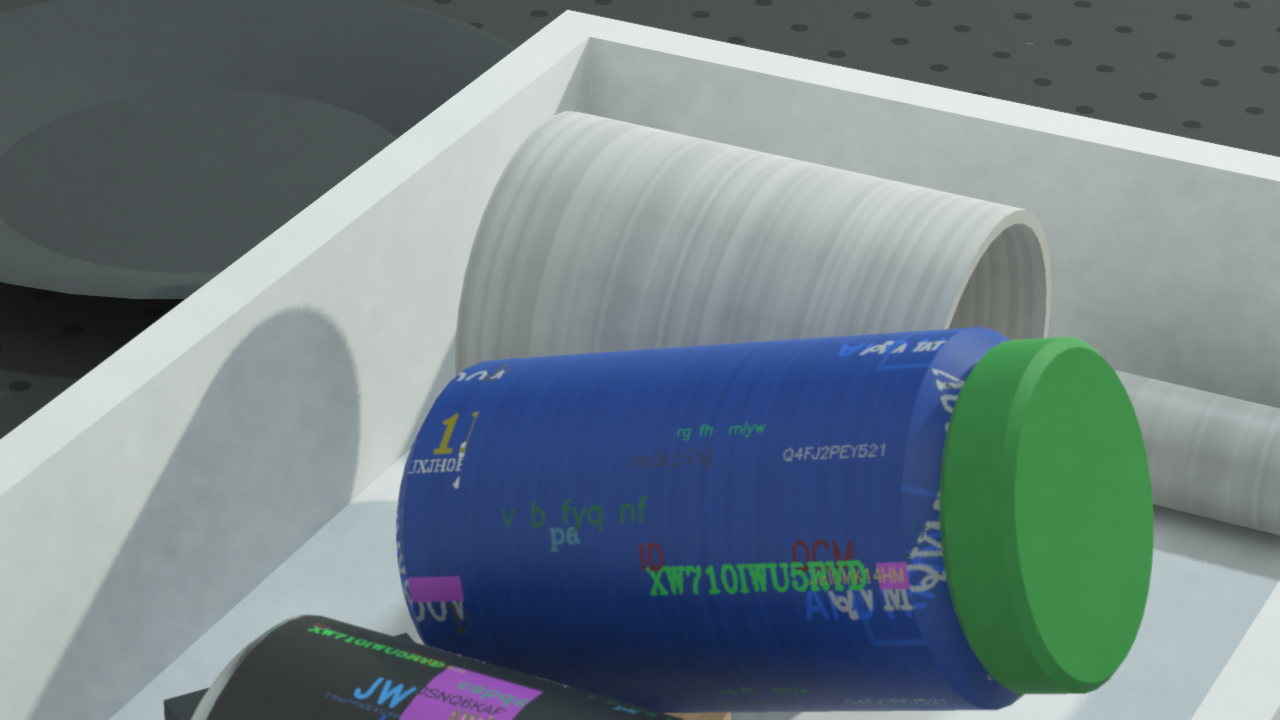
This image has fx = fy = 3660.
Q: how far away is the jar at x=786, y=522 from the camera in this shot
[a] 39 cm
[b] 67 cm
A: [b] 67 cm
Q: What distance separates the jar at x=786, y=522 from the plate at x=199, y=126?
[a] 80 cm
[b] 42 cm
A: [b] 42 cm
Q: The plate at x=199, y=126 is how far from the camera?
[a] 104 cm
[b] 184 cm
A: [a] 104 cm
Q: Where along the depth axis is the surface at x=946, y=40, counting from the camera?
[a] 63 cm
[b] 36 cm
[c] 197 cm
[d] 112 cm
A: [d] 112 cm
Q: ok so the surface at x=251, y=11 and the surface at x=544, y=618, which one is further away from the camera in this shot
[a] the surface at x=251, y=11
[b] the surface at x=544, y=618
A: [a] the surface at x=251, y=11
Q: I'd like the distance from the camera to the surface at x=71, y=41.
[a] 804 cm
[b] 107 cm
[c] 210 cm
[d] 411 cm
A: [b] 107 cm
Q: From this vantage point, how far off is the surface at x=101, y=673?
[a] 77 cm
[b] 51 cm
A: [a] 77 cm
